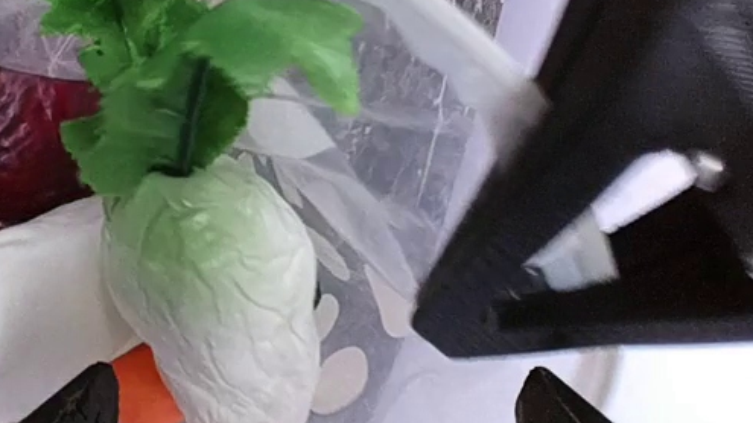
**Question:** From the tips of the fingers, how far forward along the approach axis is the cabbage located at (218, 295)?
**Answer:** 2.2 centimeters

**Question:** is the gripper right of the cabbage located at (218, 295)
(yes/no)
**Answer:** Yes

